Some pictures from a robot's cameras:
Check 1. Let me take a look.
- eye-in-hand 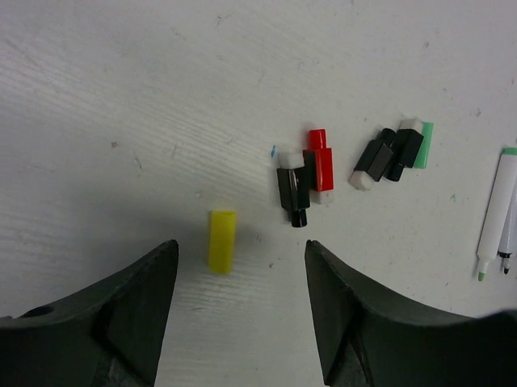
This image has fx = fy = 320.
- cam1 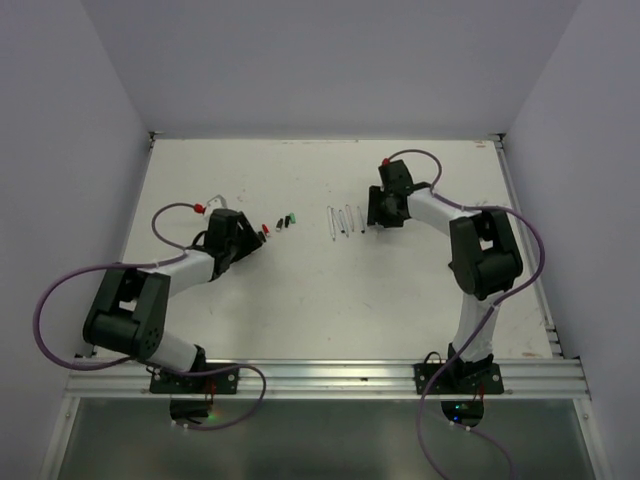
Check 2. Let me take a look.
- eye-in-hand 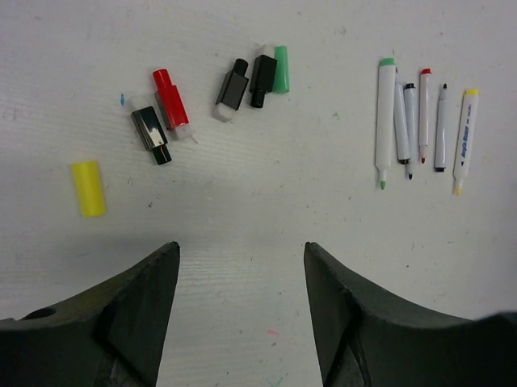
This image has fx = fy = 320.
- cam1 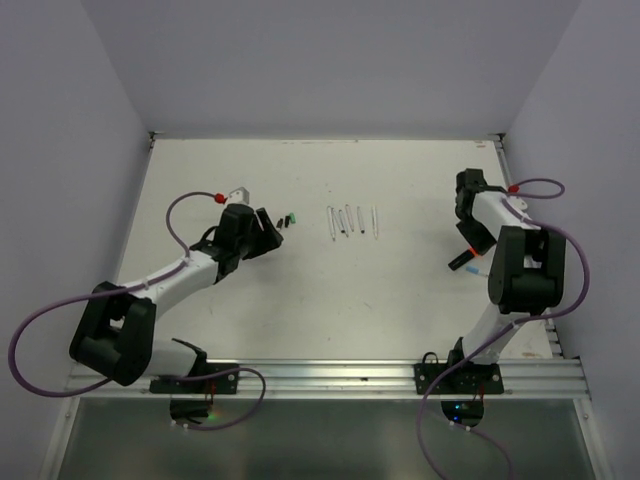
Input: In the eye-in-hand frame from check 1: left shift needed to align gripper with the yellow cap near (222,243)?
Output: Yes
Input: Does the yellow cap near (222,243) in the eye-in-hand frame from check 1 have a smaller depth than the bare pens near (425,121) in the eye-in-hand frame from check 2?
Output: Yes
